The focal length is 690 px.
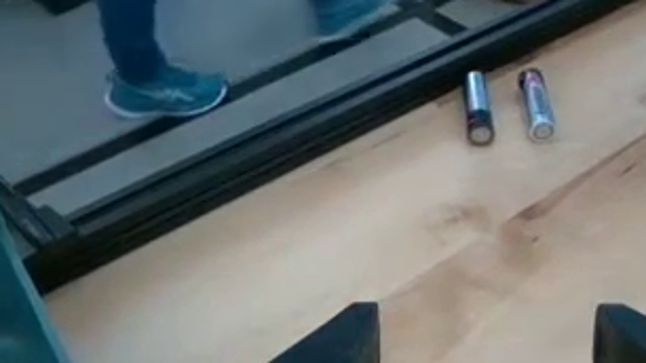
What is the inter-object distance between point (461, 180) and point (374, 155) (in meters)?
0.048

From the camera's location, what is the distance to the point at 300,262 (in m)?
0.300

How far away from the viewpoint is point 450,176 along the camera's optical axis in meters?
0.329

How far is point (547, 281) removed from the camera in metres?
0.272

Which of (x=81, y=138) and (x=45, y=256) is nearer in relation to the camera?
(x=45, y=256)

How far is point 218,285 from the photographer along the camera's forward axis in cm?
29.6

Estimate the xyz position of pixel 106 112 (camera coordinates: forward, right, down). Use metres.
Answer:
(1.961, -0.572, -0.181)

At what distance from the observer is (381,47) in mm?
2021

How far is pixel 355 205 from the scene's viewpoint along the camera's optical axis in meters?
0.323

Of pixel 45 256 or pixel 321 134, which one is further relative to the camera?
pixel 321 134

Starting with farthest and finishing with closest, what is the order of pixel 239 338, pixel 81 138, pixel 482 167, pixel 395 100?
pixel 81 138
pixel 395 100
pixel 482 167
pixel 239 338

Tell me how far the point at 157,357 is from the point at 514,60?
0.258 meters

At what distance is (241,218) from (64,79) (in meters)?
1.952

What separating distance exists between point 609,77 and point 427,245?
0.542 ft

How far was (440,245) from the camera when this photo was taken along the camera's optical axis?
296mm

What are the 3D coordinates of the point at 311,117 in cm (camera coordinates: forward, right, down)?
(35.6, -0.5, -3.2)

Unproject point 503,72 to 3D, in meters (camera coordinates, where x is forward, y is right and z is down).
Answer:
(0.390, 0.105, -0.063)

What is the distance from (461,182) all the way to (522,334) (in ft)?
0.300

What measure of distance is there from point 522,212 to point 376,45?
5.840 ft

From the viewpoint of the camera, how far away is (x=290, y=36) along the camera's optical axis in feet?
7.020

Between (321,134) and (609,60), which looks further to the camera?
(609,60)

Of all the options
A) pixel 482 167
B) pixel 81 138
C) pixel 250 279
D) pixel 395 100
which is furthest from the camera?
pixel 81 138

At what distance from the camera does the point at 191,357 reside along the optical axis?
10.66 inches
